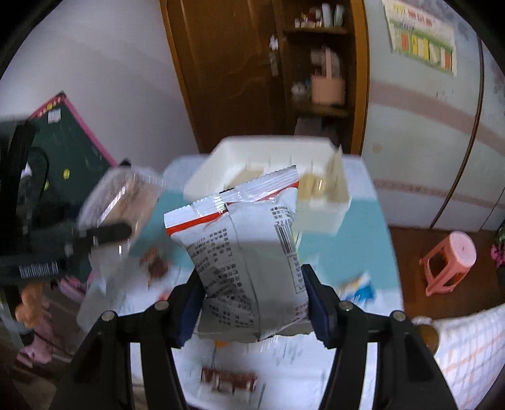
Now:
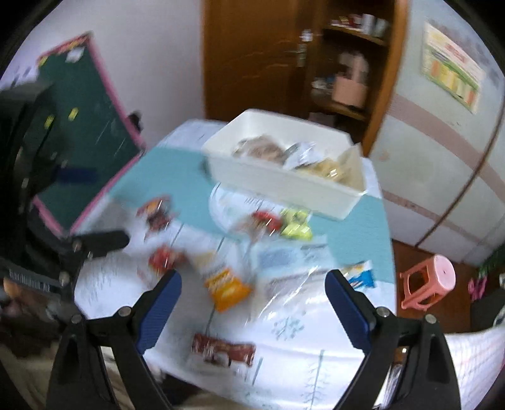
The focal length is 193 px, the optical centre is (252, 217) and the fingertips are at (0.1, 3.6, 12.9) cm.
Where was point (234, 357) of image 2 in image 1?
[238, 385]
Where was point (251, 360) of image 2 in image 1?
[254, 387]
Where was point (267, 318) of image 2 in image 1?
[265, 347]
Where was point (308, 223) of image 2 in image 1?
[299, 245]
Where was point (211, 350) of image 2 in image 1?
[217, 381]
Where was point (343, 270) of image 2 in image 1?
[338, 287]
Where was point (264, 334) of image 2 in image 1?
[264, 361]
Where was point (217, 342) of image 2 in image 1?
[222, 373]
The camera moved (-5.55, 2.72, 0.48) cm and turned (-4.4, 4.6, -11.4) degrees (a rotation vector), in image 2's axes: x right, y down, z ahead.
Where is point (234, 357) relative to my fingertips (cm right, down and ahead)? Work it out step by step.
Match in image 1: (238, 385)
Lens distortion: too large to triangulate
Depth ≈ 19.0 cm
Right of the camera ≈ -2.2 cm
Down from the camera ≈ 17.2 cm
From the fingertips = (right, down, depth) - fingertips = (-2.2, 17.2, 19.0) - (0.1, 3.6, 12.9) = (-2.3, 13.6, 6.1) cm
Would closing now pinch that exact spot? no
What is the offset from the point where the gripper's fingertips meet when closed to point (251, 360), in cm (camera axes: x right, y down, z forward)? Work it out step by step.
Match in image 1: (254, 387)
Lens distortion: too large to triangulate
Depth ≈ 19.5 cm
Right of the camera ≈ -0.2 cm
Down from the camera ≈ 18.2 cm
From the fingertips = (right, down, depth) - fingertips = (-0.2, 18.2, 19.5) - (0.1, 3.6, 12.9) = (-0.3, 14.6, 6.6) cm
Would closing now pinch that exact spot? no
